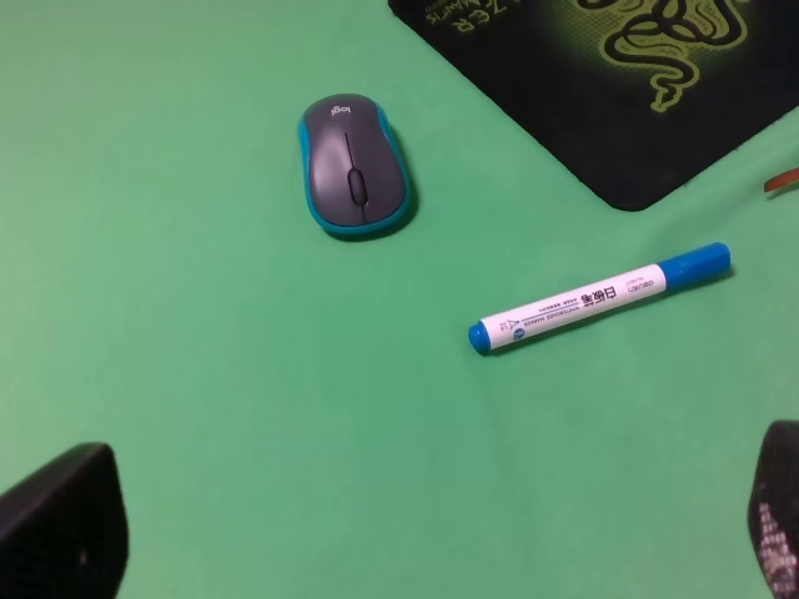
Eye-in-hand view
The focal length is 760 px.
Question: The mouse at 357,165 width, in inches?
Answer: 2.3 inches

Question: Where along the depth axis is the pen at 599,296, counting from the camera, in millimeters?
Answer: 396 millimeters

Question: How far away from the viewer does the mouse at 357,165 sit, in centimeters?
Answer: 43.3 centimeters

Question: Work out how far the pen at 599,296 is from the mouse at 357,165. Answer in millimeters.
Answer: 153 millimeters

